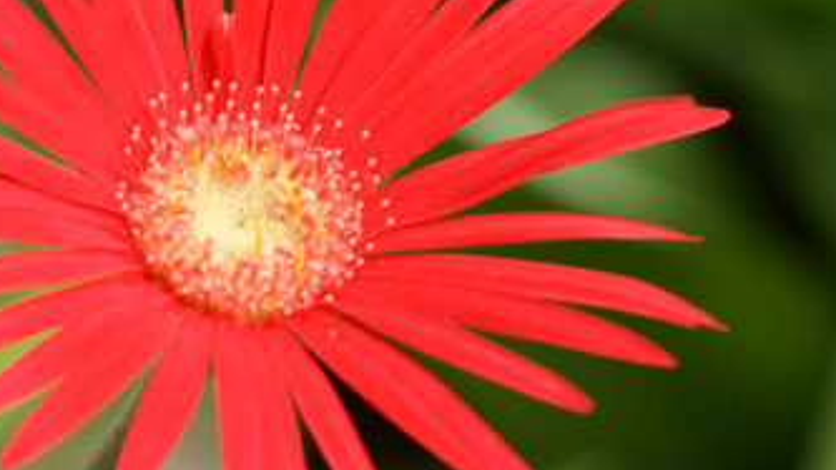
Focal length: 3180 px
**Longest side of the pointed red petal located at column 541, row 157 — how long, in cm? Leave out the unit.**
2.7

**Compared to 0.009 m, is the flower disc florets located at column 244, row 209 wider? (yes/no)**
Yes

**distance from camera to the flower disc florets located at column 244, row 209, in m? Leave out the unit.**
0.267

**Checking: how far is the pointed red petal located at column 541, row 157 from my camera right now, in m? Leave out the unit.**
0.242

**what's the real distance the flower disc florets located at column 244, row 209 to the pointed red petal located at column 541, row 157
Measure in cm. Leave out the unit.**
3.5

